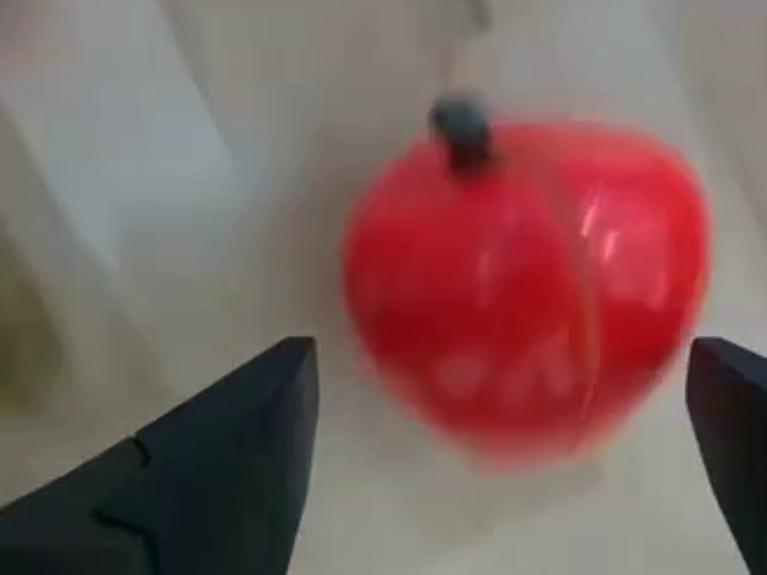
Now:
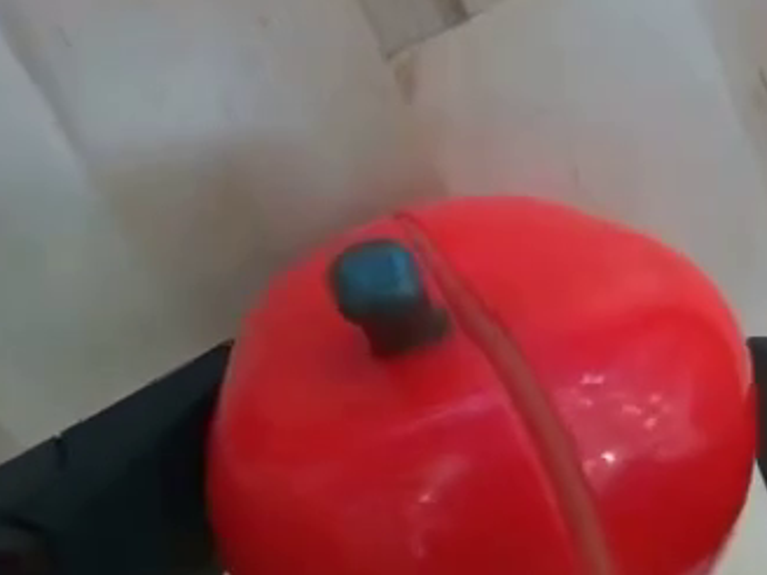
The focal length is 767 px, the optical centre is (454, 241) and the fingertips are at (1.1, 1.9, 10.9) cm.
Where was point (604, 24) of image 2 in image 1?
[588, 38]
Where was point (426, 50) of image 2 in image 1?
[462, 49]
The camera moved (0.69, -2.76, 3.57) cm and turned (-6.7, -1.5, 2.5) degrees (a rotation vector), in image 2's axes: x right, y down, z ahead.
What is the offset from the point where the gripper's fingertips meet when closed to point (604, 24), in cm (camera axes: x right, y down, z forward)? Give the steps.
Match in image 1: (588, 38)
Lens distortion: small
With the camera's turn undone = (588, 38) rotated by (6.7, 1.5, -2.5) degrees = (603, -69)
Parallax in y = -69 − 24 = -93 px
Pixels from centre = -69 − 241 = -310 px
Depth = (focal length × move down − pixels from centre × move ahead) ÷ parallax = (767 × (-2.76) − (-310) × 3.57) ÷ (-93) = (-2116.92 − (-1106.7)) ÷ (-93) = -1010.22 ÷ (-93) = 10.9 cm
Right of the camera = (x − centre x) × depth ÷ focal length = (604 − 454) × 10.9 ÷ 767 = 2.1 cm
Down from the camera = (y − centre y) × depth ÷ focal length = (24 − 241) × 10.9 ÷ 767 = -3.1 cm
Offset = (right, down, depth) − fingertips = (2.1, -3.1, 10.9) − (1.1, 1.9, 10.9) = (1.0, -5.0, 0.0) cm
Would closing now pinch that exact spot? no
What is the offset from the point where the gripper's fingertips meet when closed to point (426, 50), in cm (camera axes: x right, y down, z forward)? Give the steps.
Match in image 1: (462, 49)
Lens distortion: small
With the camera's turn undone = (462, 49) rotated by (6.7, 1.5, -2.5) degrees = (472, -50)
Parallax in y = -50 − 50 = -100 px
Pixels from centre = -50 − 241 = -291 px
Depth = (focal length × move down − pixels from centre × move ahead) ÷ parallax = (767 × (-2.76) − (-291) × 3.57) ÷ (-100) = (-2116.92 − (-1038.87)) ÷ (-100) = -1078.05 ÷ (-100) = 10.8 cm
Right of the camera = (x − centre x) × depth ÷ focal length = (426 − 454) × 10.8 ÷ 767 = -0.4 cm
Down from the camera = (y − centre y) × depth ÷ focal length = (50 − 241) × 10.8 ÷ 767 = -2.7 cm
Offset = (right, down, depth) − fingertips = (-0.4, -2.7, 10.8) − (1.1, 1.9, 10.9) = (-1.5, -4.6, -0.1) cm
Would closing now pinch that exact spot? no
